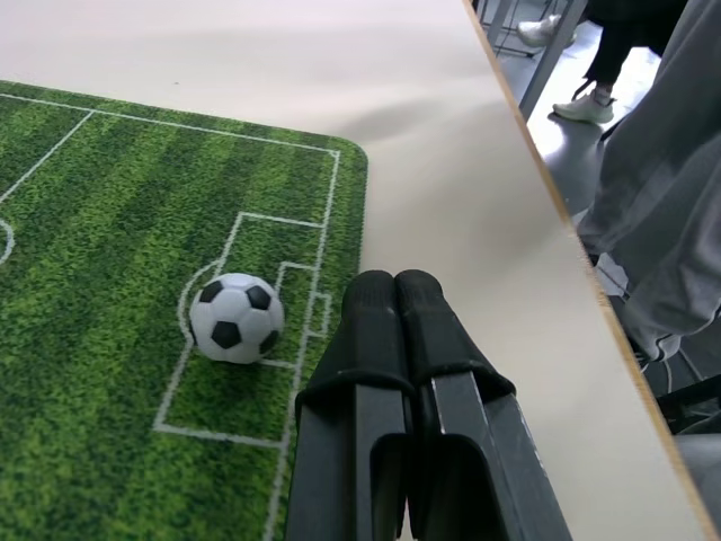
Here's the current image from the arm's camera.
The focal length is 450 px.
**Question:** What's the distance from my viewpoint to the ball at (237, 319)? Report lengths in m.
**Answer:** Looks like 0.110 m.

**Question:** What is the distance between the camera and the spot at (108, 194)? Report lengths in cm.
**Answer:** Somewhere near 16.3 cm.

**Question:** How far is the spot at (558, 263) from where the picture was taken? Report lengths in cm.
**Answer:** It's roughly 16.8 cm from the lens.

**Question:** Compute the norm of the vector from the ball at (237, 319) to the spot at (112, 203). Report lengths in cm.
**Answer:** About 8.6 cm apart.

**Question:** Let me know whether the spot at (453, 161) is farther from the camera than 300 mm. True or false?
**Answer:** false

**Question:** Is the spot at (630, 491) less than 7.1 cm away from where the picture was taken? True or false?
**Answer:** false

